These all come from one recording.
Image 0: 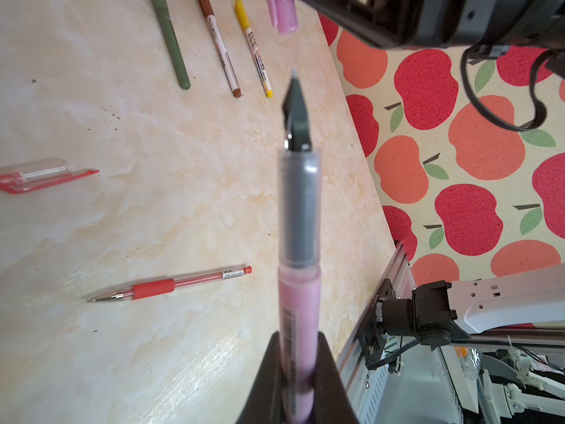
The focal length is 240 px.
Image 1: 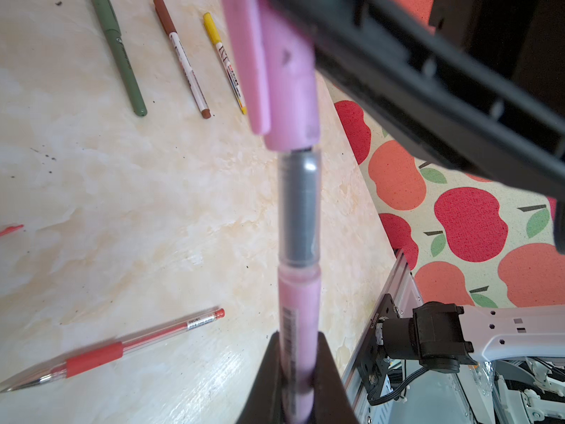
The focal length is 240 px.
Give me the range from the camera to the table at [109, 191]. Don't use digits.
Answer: twenty-one centimetres
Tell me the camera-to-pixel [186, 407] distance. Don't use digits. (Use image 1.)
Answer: twenty centimetres
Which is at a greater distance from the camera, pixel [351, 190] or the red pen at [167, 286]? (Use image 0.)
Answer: pixel [351, 190]
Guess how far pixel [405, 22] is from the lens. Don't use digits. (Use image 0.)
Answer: twelve centimetres
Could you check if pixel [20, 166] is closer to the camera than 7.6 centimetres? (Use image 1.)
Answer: no
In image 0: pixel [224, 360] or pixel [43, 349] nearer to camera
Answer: pixel [43, 349]
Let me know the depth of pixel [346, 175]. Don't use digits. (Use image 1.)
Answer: fifty-six centimetres
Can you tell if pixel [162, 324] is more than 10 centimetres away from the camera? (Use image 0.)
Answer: yes
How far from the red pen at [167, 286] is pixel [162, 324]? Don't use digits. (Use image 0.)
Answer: three centimetres
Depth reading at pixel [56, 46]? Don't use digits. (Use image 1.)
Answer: twenty-one centimetres
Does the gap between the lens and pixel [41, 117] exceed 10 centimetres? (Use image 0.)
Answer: yes
